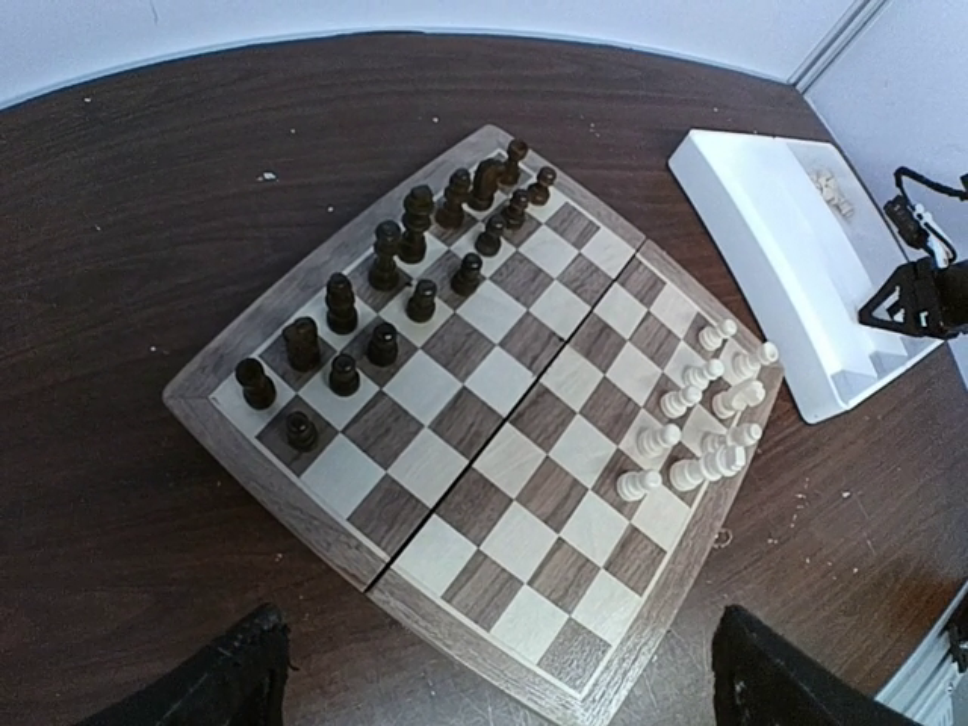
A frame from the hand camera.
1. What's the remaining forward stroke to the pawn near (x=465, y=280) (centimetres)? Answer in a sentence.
Along where the gripper points, the separation between its tips and the pawn near (x=465, y=280) is 20.9cm.
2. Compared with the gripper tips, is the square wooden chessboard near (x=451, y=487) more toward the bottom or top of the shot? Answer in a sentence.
The square wooden chessboard near (x=451, y=487) is nearer the top of the shot than the gripper tips.
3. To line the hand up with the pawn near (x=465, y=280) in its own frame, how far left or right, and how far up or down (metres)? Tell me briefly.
Shift 0.021m left and 0.022m up.
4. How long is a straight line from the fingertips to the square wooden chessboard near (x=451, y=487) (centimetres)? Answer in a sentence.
The separation between the fingertips and the square wooden chessboard near (x=451, y=487) measures 15.3cm.
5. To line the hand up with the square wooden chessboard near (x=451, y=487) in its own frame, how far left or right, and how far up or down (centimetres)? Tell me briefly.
It's 2.5cm left and 6.3cm down in the gripper's frame.
